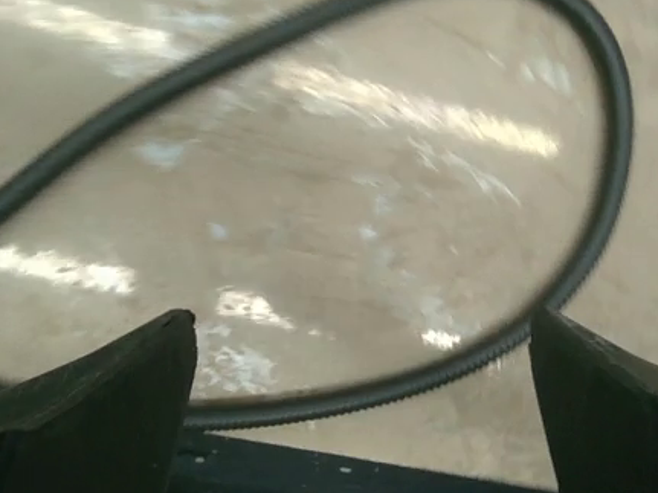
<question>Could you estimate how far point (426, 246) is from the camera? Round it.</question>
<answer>It's roughly 32 centimetres from the lens.</answer>
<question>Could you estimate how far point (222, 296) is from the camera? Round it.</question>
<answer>It's roughly 32 centimetres from the lens.</answer>
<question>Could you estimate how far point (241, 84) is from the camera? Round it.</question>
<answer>It's roughly 30 centimetres from the lens.</answer>
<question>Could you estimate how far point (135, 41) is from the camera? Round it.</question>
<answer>It's roughly 30 centimetres from the lens.</answer>
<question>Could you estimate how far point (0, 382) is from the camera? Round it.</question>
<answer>It's roughly 32 centimetres from the lens.</answer>
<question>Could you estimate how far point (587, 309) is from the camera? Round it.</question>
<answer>It's roughly 33 centimetres from the lens.</answer>
